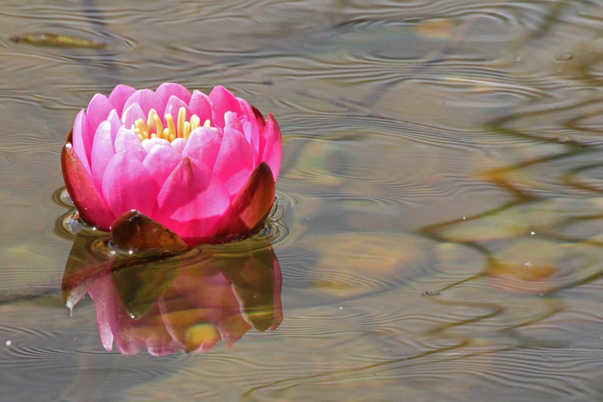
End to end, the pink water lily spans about 4.0 inches.
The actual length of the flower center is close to 1.5 inches.
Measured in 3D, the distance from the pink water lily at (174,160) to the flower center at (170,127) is 1.5 inches.
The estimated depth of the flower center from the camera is 20.1 inches.
